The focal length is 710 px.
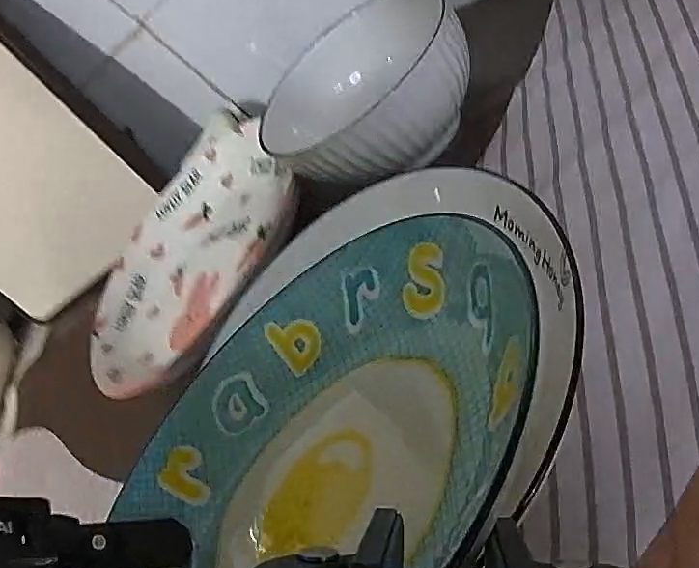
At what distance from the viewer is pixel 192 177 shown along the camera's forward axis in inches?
20.07

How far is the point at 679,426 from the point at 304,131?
25.5 cm

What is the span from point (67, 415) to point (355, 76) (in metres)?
0.336

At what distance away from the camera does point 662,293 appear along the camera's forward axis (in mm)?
225

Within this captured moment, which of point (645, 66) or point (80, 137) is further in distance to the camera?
point (80, 137)

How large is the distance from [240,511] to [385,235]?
120 millimetres

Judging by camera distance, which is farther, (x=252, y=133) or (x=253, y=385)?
(x=252, y=133)

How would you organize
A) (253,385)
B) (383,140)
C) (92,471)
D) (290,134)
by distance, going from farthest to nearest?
1. (92,471)
2. (290,134)
3. (383,140)
4. (253,385)

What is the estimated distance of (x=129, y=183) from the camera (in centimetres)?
52.8

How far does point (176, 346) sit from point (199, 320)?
2.4cm

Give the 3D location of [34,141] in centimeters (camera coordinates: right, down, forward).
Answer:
(-24.7, -11.5, 52.0)

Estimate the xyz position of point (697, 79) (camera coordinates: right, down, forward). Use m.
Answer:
(0.139, -0.088, 0.263)

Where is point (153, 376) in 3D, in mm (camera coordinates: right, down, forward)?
(-118, 53, 418)

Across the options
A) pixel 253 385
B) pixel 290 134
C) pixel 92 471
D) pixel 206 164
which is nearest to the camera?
pixel 253 385

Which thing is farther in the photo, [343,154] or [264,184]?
[264,184]

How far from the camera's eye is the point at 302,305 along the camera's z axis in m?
0.280

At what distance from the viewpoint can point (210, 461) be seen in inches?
11.13

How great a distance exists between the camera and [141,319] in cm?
48.0

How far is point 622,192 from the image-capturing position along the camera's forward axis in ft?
0.857

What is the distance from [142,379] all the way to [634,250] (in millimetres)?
297

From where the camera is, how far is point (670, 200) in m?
0.242

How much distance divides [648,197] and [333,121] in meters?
0.191

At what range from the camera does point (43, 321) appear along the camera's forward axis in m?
0.689
